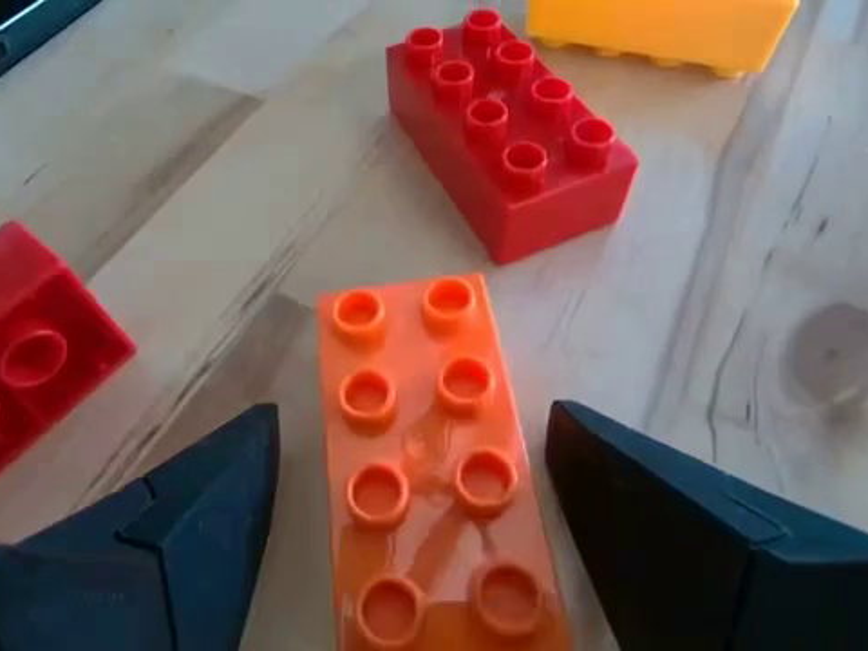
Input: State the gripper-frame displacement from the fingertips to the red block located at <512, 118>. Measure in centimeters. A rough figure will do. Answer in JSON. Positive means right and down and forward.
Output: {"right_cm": 2, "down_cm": -5, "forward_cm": 4}
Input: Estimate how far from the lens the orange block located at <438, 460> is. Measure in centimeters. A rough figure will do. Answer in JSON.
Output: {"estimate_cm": 9}
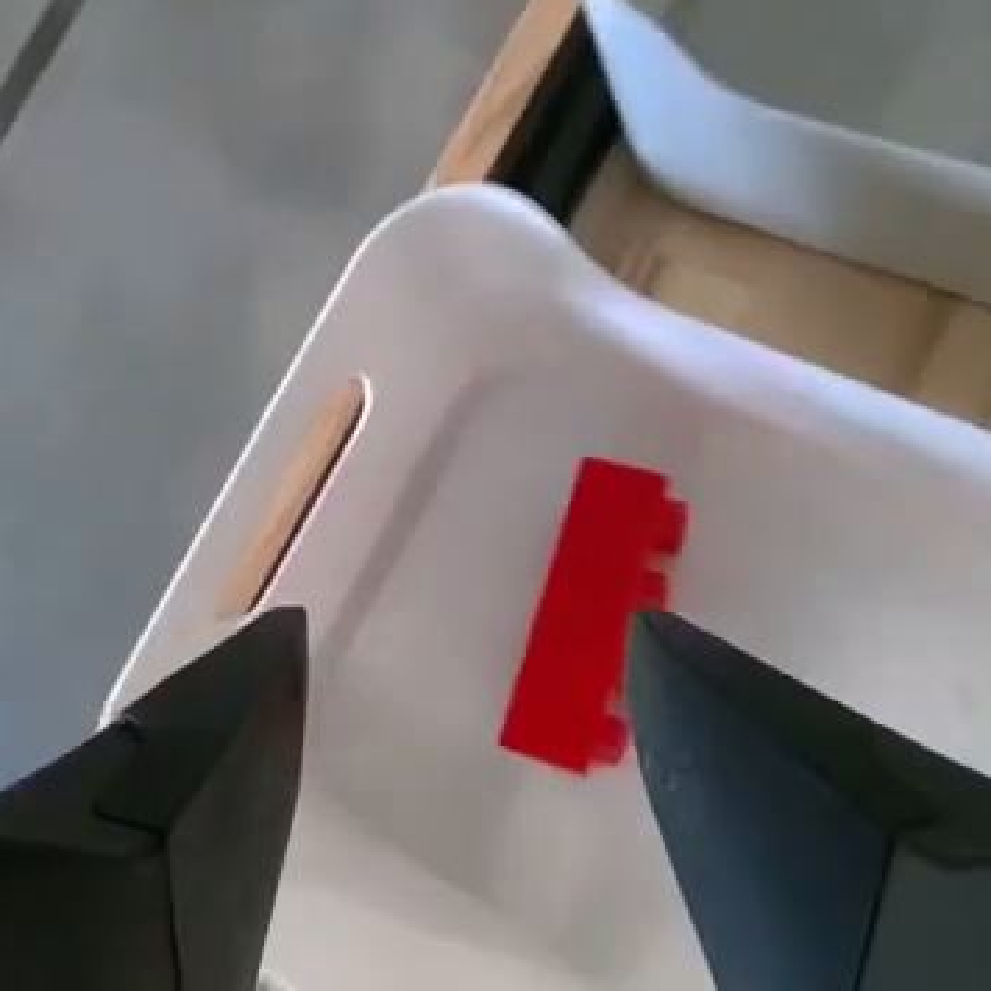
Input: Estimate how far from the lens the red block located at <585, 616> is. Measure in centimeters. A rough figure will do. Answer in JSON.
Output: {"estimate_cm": 19}
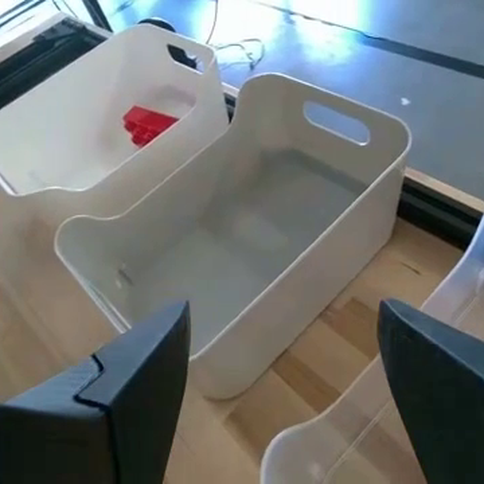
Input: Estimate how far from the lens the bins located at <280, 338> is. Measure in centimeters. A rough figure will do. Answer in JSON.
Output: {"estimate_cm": 25}
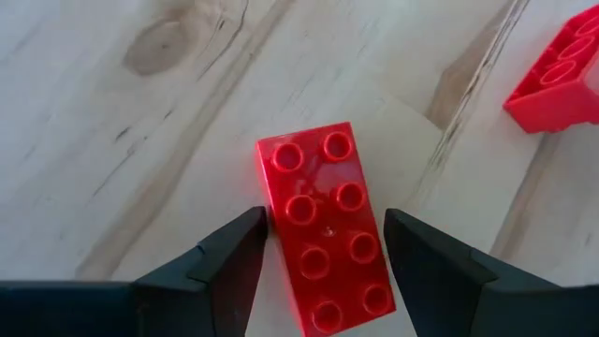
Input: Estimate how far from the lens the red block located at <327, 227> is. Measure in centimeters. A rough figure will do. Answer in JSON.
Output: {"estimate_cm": 9}
